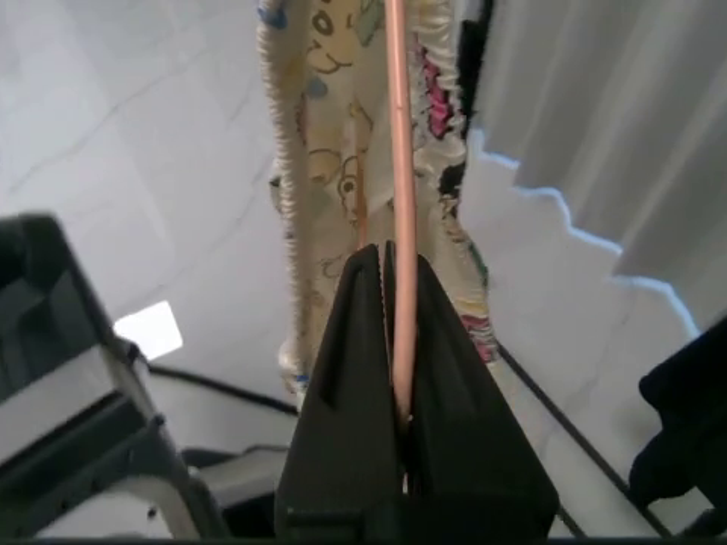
Operator: closer to camera: the spot at (688, 262) or the spot at (124, 406)?
A) the spot at (688, 262)
B) the spot at (124, 406)
Robot: B
Operator: How much distance separates the camera from the spot at (87, 37)?
A) 408 cm
B) 766 cm
C) 1439 cm
D) 217 cm
Robot: D
Operator: Guess how far the spot at (174, 255) is from the lens.
A) 213 cm
B) 142 cm
Robot: B
Operator: Find the distance between the spot at (692, 326) and the spot at (87, 37).
A) 95 cm
B) 258 cm
C) 58 cm
D) 157 cm
Robot: B
Operator: Checking: how far is the spot at (123, 315) from my camera right now?
A) 60 cm
B) 28 cm
C) 13 cm
D) 130 cm
Robot: D
Operator: Estimate how far from the lens the spot at (170, 348) is.
A) 124 cm
B) 80 cm
Robot: A
Operator: distance camera the spot at (692, 326)
A) 124 cm
B) 63 cm
Robot: A
